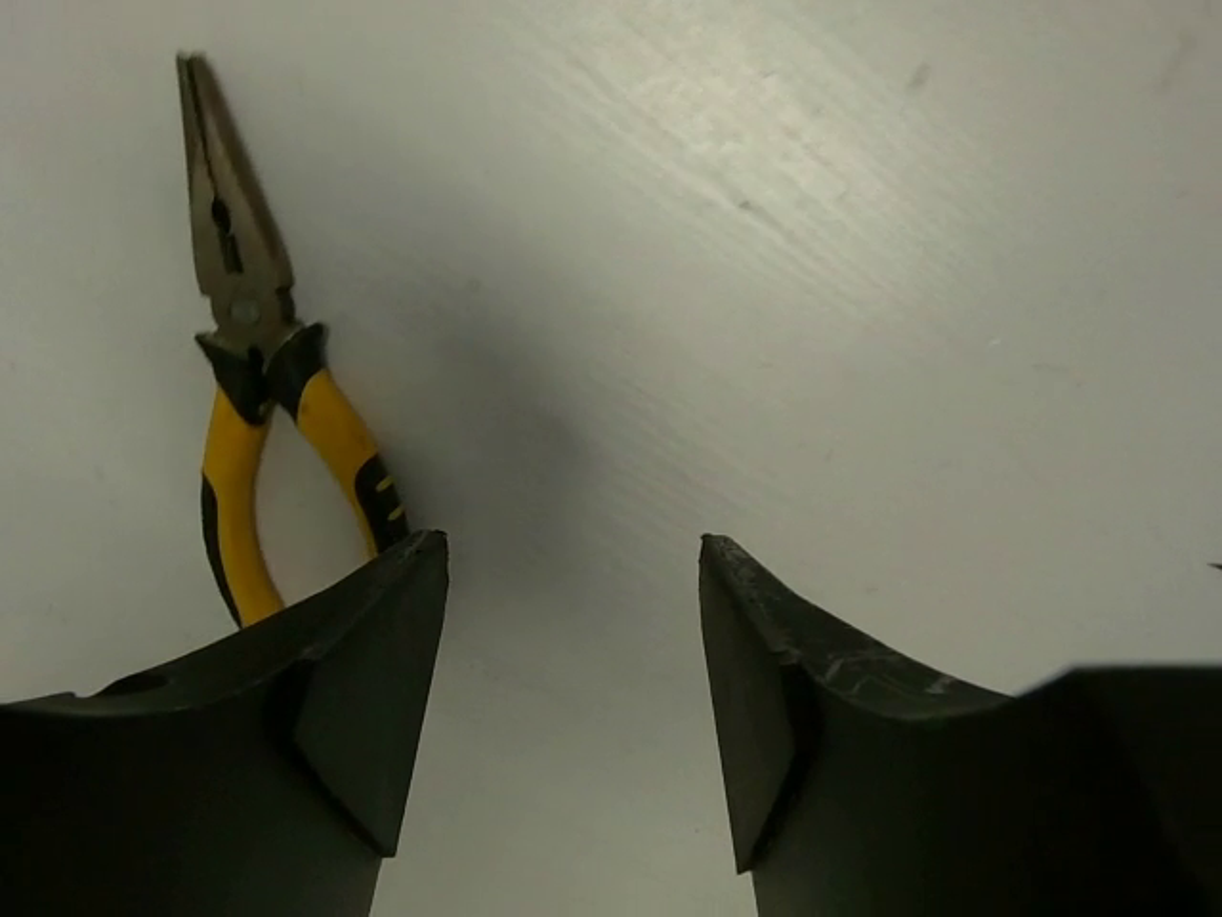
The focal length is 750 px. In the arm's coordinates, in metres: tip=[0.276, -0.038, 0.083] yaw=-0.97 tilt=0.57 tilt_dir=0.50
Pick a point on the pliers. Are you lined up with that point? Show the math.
Pliers: pixel (270, 362)
Going straight down, the gripper lands at: (564, 445)
Error right in the picture ≈ -0.078 m
Error up in the picture ≈ 0.028 m
Picture right, in the arm's axes = (cos(yaw), sin(yaw)) = (cos(-0.97), sin(-0.97)) = (0.565, -0.825)
Picture up, in the arm's axes = (-sin(yaw), cos(yaw)) = (0.825, 0.565)
Move = error right * picture right + error up * picture up = -0.078 * (0.565, -0.825) + 0.028 * (0.825, 0.565) = (-0.021, 0.080) m
New position = tip + move = (0.276, -0.038) + (-0.021, 0.080) = (0.255, 0.042) m
Length of the move = sqrt((-0.021)^2 + 0.080^2) = 0.083 m
Lined up (within 0.02 m)? 0.083 >= 0.02, so no
